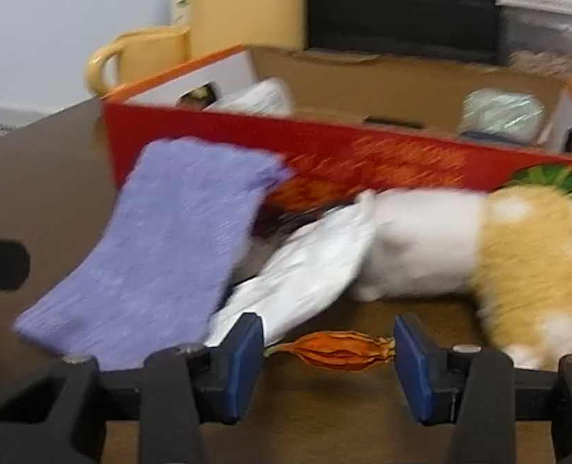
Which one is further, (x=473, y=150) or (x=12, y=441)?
(x=473, y=150)

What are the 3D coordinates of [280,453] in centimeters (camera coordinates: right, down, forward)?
(-0.3, 8.2, 18.0)

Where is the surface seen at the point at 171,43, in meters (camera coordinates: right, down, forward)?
(-0.139, -0.221, 0.577)

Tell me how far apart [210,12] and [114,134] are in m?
0.27

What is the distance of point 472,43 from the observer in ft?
1.85

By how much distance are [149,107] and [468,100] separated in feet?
0.89

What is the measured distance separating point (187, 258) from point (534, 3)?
46.6 centimetres

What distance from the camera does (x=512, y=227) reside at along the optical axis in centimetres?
21.5

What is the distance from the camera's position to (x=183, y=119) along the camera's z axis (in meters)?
0.31

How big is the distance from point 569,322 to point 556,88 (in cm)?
32.8

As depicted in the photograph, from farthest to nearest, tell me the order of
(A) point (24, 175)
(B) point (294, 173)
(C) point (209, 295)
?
(A) point (24, 175)
(B) point (294, 173)
(C) point (209, 295)

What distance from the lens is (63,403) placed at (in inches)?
3.00

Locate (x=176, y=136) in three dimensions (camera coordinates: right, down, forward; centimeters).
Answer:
(-7.1, -6.0, 32.2)

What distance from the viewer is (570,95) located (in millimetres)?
382

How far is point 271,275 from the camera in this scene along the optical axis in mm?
209

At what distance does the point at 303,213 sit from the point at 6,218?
21.8 cm

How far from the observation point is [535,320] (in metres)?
0.18

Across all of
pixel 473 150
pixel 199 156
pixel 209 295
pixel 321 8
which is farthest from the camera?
pixel 321 8

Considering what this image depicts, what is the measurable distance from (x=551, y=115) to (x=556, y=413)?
0.43m

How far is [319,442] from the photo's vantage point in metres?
0.18

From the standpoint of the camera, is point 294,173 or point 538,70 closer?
point 294,173

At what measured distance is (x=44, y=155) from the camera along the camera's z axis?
1.485 ft
